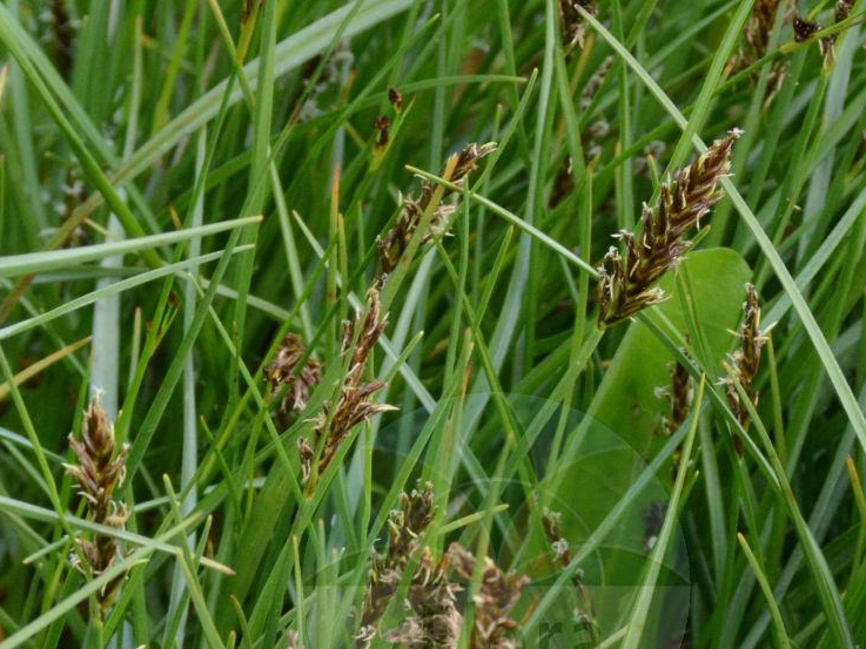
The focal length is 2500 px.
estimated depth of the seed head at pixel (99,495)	230 millimeters
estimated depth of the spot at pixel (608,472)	308 millimeters
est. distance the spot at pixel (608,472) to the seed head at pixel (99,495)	94 millimeters
